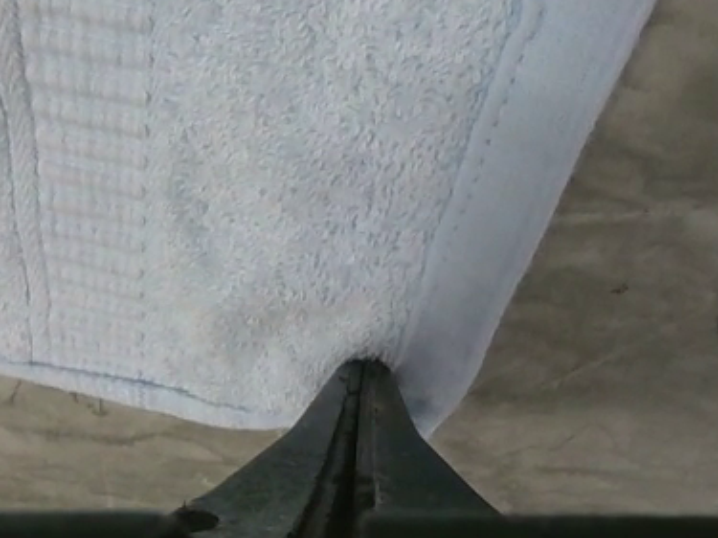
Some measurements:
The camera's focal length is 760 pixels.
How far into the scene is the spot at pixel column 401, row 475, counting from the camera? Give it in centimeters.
8.9 cm.
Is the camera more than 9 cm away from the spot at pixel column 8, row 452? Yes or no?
Yes.
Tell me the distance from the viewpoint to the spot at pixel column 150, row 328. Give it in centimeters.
14.7 cm.
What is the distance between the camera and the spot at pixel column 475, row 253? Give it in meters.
0.125 m.
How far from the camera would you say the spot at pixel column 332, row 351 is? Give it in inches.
5.6 in.
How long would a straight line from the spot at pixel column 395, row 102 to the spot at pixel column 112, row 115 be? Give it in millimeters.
44 mm.
